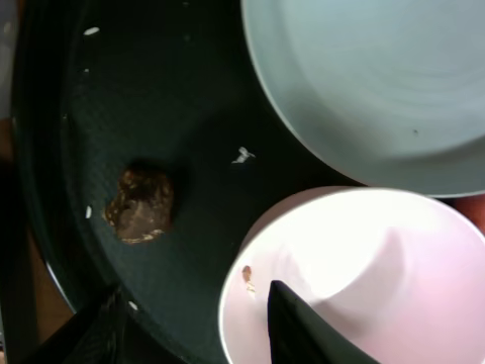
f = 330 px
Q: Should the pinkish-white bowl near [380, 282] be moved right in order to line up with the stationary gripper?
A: No
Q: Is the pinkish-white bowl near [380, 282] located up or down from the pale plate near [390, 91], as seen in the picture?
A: down
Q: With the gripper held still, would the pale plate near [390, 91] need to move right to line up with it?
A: No
